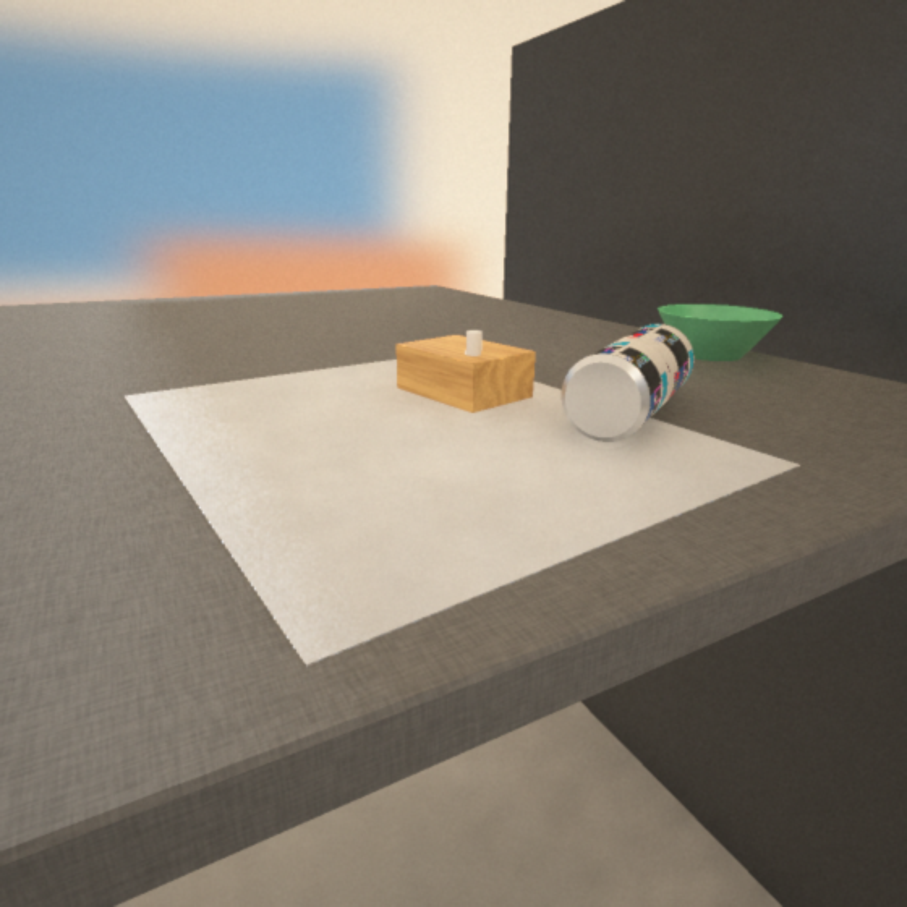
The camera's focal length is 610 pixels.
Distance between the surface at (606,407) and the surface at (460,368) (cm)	10.9 cm
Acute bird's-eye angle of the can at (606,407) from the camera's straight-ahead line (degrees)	31°
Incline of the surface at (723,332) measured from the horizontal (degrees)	57°
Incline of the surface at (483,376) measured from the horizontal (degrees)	90°
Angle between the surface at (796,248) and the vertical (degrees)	0°
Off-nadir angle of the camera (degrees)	69°
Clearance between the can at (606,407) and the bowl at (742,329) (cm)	11.9 cm
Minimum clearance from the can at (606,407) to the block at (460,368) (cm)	4.7 cm
